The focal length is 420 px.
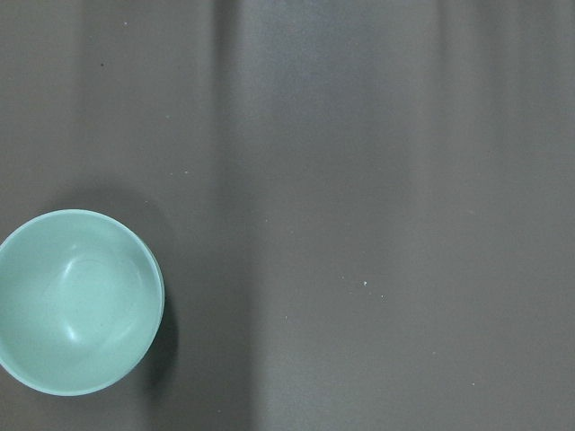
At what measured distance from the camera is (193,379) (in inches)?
13.78

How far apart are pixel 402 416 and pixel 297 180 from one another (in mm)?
217

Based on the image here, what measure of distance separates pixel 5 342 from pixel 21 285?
0.044 meters

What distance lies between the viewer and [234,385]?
0.349 meters

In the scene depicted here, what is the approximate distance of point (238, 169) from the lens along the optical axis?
0.366 m

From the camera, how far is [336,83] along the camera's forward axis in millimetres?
371

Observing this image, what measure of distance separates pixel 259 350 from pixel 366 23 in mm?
304

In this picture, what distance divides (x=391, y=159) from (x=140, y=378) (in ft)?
0.936

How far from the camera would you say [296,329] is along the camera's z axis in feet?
1.157

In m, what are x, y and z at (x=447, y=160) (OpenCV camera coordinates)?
(0.139, -0.047, 0.363)

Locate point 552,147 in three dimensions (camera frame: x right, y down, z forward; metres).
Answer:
(0.230, -0.058, 0.362)

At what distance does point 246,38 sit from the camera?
376mm

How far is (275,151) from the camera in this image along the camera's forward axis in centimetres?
36.7

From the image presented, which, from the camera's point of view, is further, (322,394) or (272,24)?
(272,24)

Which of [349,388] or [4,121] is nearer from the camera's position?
[349,388]

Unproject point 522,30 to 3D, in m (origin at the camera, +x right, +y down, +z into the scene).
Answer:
(0.210, -0.165, 0.372)

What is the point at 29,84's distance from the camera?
1.231 ft

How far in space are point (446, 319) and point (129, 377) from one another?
273 millimetres

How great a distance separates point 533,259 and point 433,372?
0.129m

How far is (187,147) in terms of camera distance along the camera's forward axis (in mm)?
368
